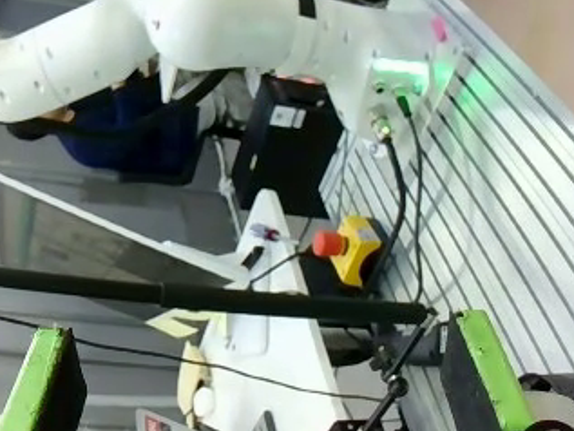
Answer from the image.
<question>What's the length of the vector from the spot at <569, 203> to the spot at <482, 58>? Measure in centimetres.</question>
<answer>24.3 centimetres</answer>
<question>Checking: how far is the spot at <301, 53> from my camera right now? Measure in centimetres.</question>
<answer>84.6 centimetres</answer>
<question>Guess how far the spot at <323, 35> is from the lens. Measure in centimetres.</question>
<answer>84.1 centimetres</answer>
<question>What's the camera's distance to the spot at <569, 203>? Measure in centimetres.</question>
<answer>63.7 centimetres</answer>
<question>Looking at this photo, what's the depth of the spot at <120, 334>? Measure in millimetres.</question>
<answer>3402 millimetres</answer>
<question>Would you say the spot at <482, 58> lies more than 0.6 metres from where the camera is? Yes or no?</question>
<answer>yes</answer>
